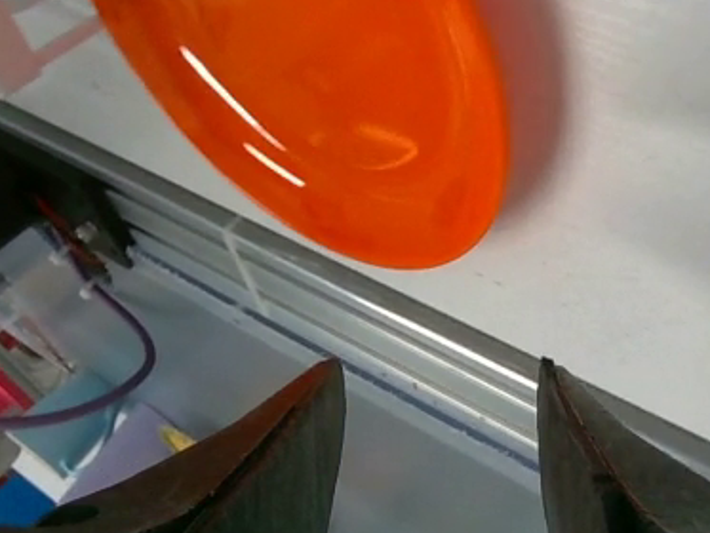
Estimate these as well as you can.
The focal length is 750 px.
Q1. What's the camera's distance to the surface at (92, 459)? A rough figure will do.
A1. roughly 87cm

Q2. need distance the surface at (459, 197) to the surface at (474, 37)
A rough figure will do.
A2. roughly 5cm

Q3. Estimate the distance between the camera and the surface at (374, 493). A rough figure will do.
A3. roughly 52cm

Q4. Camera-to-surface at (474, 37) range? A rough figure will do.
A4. roughly 15cm

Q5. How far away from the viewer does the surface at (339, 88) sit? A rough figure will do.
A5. roughly 21cm

